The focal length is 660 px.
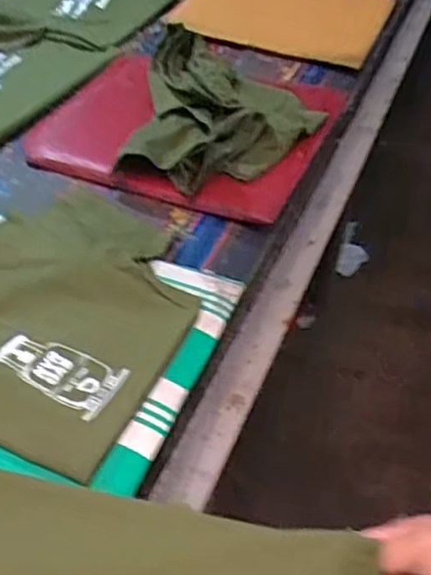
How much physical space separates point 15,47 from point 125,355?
963 millimetres

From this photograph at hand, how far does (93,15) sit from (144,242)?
3.070ft

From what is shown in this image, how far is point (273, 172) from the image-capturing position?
3.208 ft

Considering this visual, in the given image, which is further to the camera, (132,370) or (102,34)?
(102,34)

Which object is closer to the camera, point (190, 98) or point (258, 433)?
point (190, 98)

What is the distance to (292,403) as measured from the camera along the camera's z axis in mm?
1737

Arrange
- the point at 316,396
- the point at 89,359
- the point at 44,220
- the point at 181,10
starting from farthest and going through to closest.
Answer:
1. the point at 316,396
2. the point at 181,10
3. the point at 44,220
4. the point at 89,359

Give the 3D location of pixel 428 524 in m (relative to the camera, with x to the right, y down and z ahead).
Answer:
(0.154, 0.171, 0.468)

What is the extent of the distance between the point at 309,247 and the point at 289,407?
36.55 inches

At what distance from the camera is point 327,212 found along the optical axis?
0.99 metres

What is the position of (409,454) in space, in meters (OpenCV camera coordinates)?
(0.528, 0.453, 1.777)

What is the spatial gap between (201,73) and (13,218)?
0.43 m

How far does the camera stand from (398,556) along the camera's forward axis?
0.46 meters

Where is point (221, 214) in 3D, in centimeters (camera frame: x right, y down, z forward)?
(0.9, -9.8, 91.3)

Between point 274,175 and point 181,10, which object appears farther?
point 181,10

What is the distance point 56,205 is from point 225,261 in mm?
249

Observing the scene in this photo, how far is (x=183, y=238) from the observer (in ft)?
2.85

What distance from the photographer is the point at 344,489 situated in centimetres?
185.6

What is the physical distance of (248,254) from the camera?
0.84 m

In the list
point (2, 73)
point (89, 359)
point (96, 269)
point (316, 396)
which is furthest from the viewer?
point (316, 396)

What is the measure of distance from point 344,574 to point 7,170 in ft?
2.47

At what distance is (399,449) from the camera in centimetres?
176.8

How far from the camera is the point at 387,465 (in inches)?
71.01
